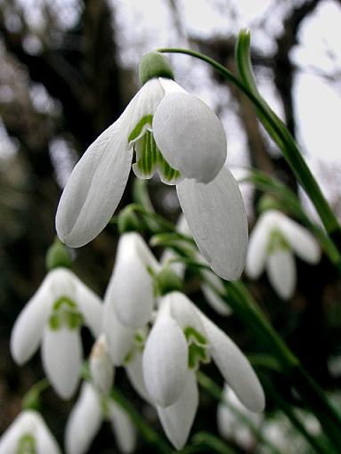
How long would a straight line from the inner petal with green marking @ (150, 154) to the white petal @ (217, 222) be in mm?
22 mm
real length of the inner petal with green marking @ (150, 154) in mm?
11 mm
